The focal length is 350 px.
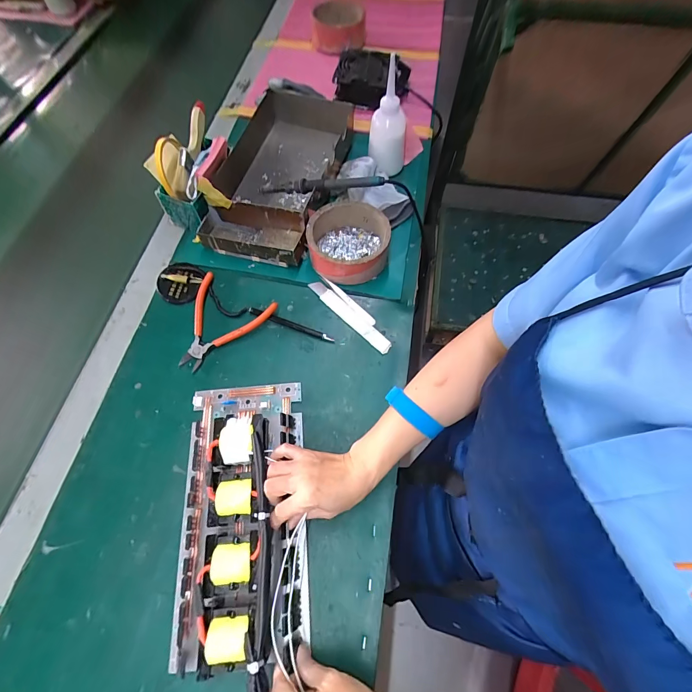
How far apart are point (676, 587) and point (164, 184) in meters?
0.64

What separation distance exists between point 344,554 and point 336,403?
0.561 feet

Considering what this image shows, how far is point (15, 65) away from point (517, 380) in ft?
3.99

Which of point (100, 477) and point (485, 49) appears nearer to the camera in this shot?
point (100, 477)

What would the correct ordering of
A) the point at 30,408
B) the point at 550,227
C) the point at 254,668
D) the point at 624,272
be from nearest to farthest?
the point at 624,272
the point at 254,668
the point at 30,408
the point at 550,227

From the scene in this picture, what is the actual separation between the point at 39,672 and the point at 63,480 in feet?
0.59

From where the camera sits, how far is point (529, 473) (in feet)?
0.68

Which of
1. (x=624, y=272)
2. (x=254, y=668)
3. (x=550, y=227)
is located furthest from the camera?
(x=550, y=227)

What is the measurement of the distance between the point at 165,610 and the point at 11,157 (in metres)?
0.83

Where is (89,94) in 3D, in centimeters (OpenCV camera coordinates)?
(-76.7, -75.3, 104.9)

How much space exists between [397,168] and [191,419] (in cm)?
58.5

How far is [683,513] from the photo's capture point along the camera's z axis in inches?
6.35

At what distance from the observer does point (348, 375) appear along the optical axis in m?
0.48

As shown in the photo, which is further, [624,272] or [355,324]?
[355,324]

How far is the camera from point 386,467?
36.9 cm

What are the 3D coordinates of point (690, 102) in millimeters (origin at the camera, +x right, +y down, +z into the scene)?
(832, -588, 847)

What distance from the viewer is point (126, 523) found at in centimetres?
40.2

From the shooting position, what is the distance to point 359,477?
1.200 feet

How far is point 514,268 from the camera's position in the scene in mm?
1202

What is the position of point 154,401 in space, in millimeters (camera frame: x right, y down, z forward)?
(-251, 73, 461)

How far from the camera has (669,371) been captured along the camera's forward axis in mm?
157

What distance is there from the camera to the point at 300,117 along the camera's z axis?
2.107 feet

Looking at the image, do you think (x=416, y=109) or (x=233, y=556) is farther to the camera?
(x=416, y=109)
